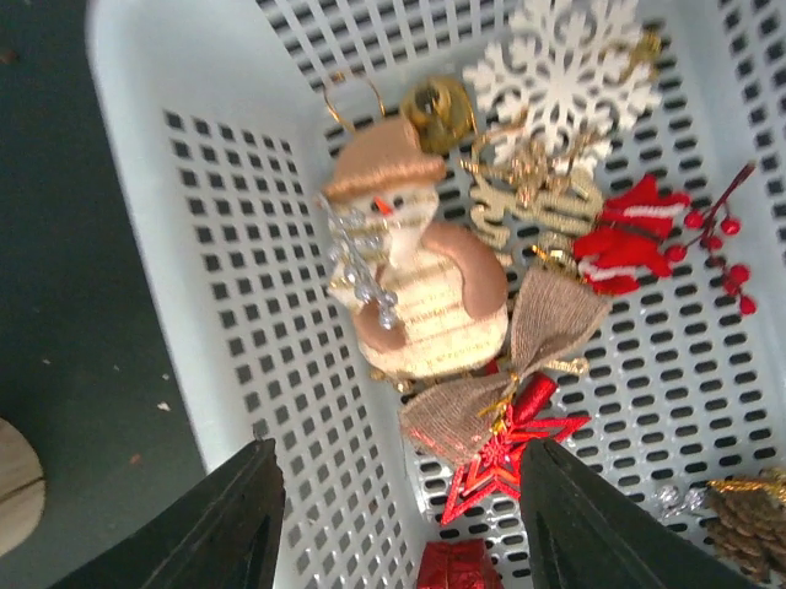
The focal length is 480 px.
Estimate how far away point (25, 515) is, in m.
0.287
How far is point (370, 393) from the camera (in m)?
0.247
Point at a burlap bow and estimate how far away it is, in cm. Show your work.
Position in the image: (558, 313)
Opposite edges: (425, 452), (578, 283)
Apparent span = sqrt((578 - 425)^2 + (452 - 283)^2) = 228 px
Actual span: about 10.6 cm
Depth = focal length * actual span / apparent span = 480 * 10.6 / 228 = 22.3 cm
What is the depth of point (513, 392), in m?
0.224
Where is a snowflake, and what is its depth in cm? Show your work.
Position in the image: (566, 68)
Opposite edges: (477, 91), (627, 55)
Apparent span = sqrt((627 - 477)^2 + (91 - 55)^2) = 154 px
Actual span: about 6.6 cm
Depth = focal length * actual span / apparent span = 480 * 6.6 / 154 = 20.6 cm
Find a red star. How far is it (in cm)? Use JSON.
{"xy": [493, 471], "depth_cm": 23.8}
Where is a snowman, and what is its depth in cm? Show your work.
Position in the image: (424, 295)
Opposite edges: (344, 149), (464, 370)
Apparent span = sqrt((464 - 344)^2 + (370 - 149)^2) = 251 px
Actual span: about 12.1 cm
Depth = focal length * actual span / apparent span = 480 * 12.1 / 251 = 23.1 cm
